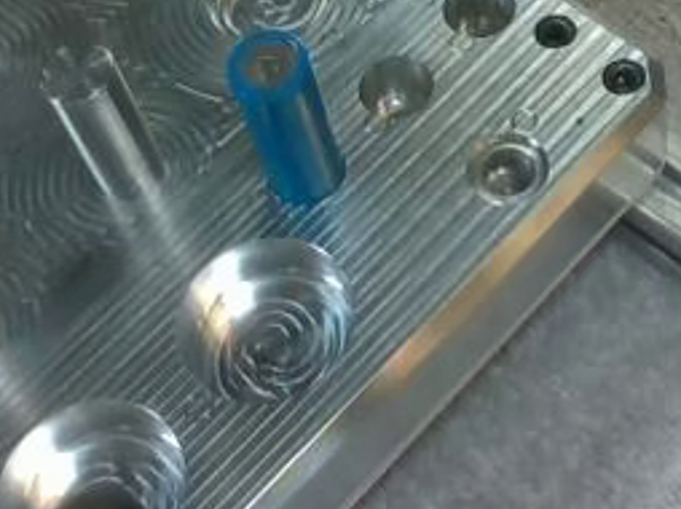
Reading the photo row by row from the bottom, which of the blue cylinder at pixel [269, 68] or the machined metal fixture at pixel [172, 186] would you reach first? the machined metal fixture
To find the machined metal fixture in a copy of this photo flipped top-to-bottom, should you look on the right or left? left
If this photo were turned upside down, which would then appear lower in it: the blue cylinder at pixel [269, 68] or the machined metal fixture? the blue cylinder
